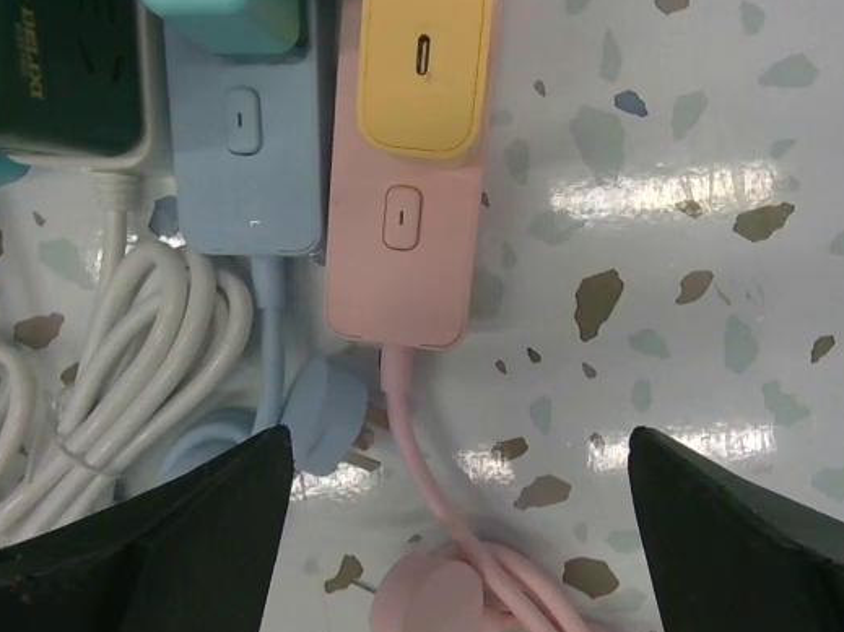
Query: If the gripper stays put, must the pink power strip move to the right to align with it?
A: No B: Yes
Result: B
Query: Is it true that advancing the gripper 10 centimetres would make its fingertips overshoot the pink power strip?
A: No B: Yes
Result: B
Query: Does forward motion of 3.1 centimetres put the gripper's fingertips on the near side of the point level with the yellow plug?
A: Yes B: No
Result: A
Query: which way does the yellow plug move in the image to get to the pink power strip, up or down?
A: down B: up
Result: A
